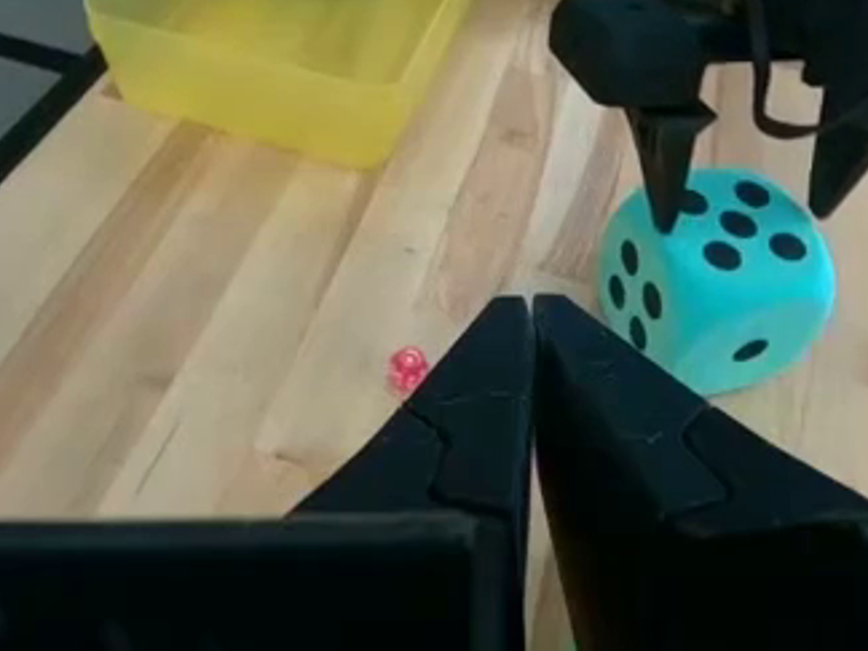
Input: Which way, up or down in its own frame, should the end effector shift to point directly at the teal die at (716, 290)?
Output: It's down.
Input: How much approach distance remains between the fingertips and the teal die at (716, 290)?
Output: 22.9cm from the fingertips.
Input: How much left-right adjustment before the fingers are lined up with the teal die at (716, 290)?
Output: From here, 9.4cm to the right.
